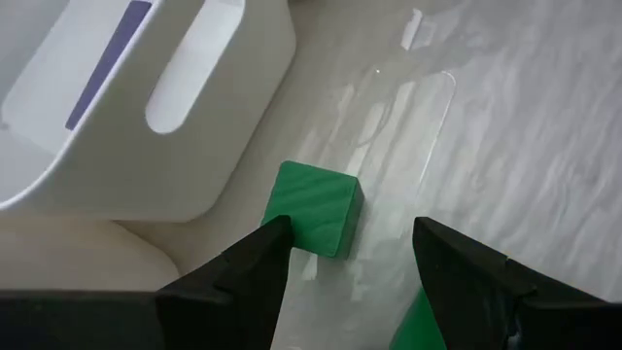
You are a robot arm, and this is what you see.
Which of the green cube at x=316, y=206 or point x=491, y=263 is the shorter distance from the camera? point x=491, y=263
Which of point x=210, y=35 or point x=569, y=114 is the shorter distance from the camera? point x=569, y=114
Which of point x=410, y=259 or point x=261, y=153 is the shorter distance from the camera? point x=410, y=259
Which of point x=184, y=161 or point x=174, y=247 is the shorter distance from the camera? point x=184, y=161
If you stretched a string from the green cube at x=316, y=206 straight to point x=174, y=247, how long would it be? 7.9 cm
